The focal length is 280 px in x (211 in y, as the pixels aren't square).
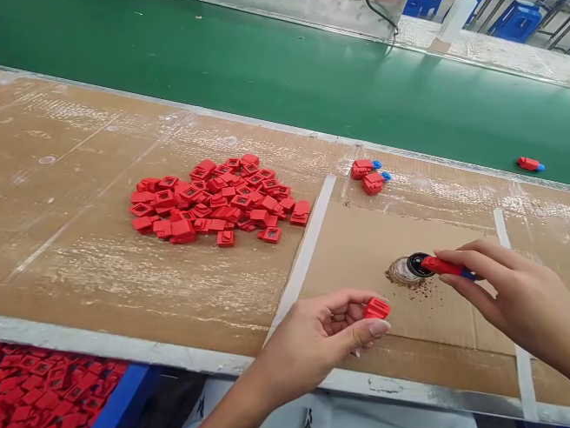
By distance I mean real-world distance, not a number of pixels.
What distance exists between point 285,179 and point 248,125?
158 millimetres

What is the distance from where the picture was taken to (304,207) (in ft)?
1.193

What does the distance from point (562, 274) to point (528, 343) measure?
0.823 feet

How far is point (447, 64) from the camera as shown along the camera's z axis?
74.8cm

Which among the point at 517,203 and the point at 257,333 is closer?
the point at 257,333

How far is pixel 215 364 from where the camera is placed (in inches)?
11.47

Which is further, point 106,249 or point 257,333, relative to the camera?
point 106,249

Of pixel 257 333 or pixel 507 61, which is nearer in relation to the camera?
pixel 257 333

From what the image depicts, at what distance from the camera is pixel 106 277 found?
33.5cm

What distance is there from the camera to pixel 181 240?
34.8 centimetres

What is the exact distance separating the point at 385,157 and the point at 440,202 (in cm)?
13.3

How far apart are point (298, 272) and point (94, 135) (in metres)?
0.392

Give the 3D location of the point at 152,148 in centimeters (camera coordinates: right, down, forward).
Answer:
(-18.9, -12.8, 43.4)

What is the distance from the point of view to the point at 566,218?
38.9cm

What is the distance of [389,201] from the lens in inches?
15.38

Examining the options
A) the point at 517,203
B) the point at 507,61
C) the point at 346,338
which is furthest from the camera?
the point at 507,61

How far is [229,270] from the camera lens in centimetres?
33.6

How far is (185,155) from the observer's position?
429mm

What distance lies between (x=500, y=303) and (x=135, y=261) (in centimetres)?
35.6

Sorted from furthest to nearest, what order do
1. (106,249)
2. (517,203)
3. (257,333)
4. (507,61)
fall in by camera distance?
(507,61), (517,203), (106,249), (257,333)

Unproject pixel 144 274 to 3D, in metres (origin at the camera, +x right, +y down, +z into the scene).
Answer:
(-0.142, 0.080, 0.335)

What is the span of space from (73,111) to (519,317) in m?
0.649

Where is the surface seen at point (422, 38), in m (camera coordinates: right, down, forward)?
(0.471, -0.809, 0.808)
